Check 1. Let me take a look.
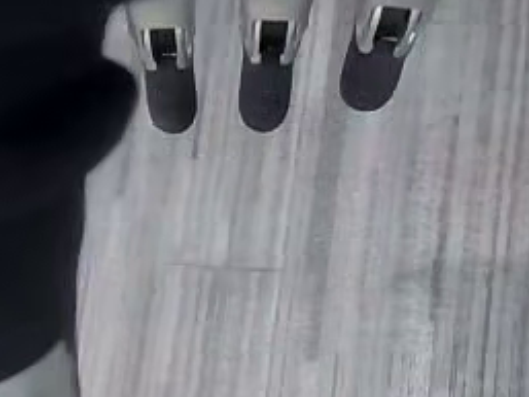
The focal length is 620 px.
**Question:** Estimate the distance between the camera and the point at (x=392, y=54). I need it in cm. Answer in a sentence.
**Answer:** The camera sees the point at (x=392, y=54) at a depth of 14.9 centimeters.

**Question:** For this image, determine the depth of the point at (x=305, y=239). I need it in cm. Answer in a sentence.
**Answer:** The point at (x=305, y=239) has a depth from the camera of 72.3 centimeters.

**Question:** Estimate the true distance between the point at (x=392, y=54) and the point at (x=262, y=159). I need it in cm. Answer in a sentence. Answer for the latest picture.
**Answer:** From the point at (x=392, y=54) to the point at (x=262, y=159) it is 64.2 centimeters.

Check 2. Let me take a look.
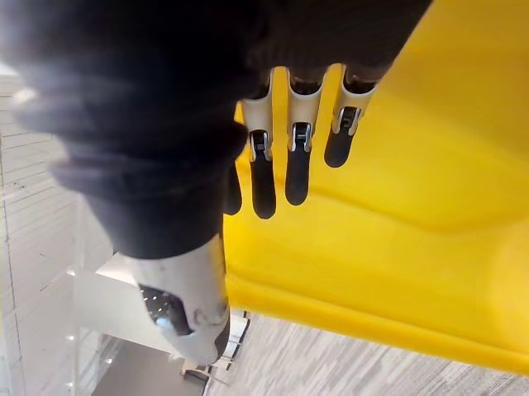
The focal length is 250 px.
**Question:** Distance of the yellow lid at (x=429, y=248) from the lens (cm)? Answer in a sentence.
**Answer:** Looking through the camera, the yellow lid at (x=429, y=248) is about 20.1 centimeters away.

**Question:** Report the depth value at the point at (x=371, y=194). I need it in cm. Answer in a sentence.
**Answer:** Relative to the camera, the point at (x=371, y=194) sits at a depth of 19.2 centimeters.

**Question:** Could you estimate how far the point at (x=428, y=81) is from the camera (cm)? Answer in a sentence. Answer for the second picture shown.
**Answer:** The distance between the lens and the point at (x=428, y=81) is 15.7 centimeters.

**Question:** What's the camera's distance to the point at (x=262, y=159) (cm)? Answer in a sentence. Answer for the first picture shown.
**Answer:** From the lens, the point at (x=262, y=159) is about 79.0 centimeters away.

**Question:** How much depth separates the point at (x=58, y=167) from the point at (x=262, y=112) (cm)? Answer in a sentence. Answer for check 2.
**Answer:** The depth of the point at (x=262, y=112) exceeds that of the point at (x=58, y=167) by 6.4 centimeters.

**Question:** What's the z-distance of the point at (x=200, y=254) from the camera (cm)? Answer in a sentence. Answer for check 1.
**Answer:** The depth at the point at (x=200, y=254) is 79.4 centimeters.

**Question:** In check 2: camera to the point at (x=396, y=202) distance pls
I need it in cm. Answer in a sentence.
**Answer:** The point at (x=396, y=202) appears at a camera distance of 19.6 centimeters.

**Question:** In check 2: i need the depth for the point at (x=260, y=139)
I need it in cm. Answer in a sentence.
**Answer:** The z-distance from the camera to the point at (x=260, y=139) is 12.2 centimeters.

